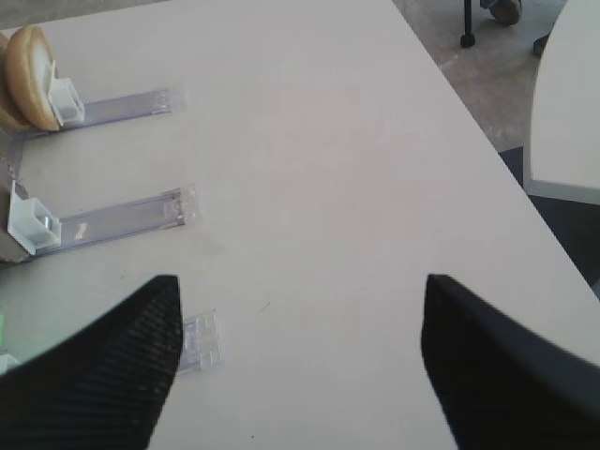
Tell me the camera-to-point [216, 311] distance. 32.1 centimeters
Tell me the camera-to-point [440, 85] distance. 46.5 centimeters
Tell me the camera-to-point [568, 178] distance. 39.8 centimeters
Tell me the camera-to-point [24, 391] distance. 6.6 centimeters
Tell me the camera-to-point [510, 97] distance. 150.2 centimeters
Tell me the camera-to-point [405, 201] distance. 37.8 centimeters
